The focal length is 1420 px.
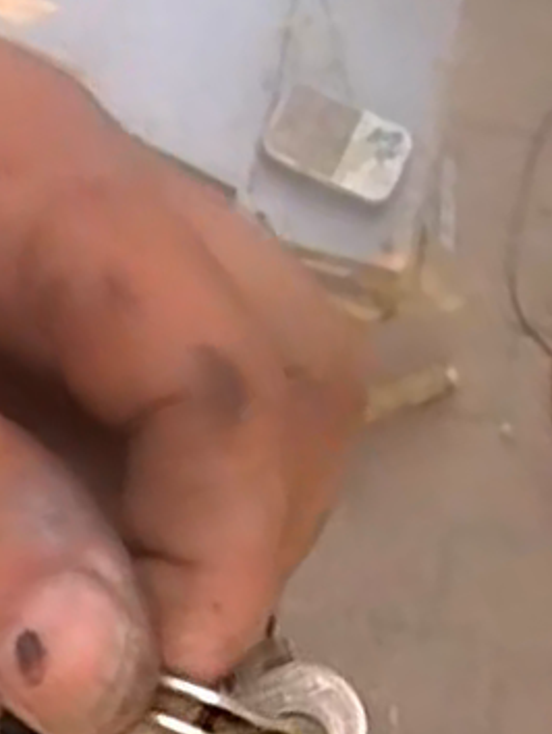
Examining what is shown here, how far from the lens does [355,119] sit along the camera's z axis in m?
0.928

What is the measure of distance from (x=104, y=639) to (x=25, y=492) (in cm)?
1.9

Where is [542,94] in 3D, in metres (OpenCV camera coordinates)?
(0.270, -0.276, 1.441)

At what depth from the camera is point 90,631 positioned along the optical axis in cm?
16.8

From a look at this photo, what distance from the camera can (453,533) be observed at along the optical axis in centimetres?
134.3

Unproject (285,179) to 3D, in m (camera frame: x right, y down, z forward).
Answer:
(0.006, -0.121, 0.917)

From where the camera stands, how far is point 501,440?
137.3 cm

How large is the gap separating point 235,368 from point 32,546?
0.104 ft

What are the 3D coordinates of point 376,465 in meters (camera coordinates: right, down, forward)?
(0.091, 0.088, 1.346)

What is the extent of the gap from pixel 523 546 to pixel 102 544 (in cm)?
120.2

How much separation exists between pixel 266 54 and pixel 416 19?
0.359 ft

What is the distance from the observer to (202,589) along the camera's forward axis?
0.171 metres

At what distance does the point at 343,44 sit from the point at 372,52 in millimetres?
21

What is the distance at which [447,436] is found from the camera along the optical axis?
4.487ft

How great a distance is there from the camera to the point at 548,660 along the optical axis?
4.319 feet

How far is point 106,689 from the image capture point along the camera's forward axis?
6.56 inches

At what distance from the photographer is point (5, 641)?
0.170m
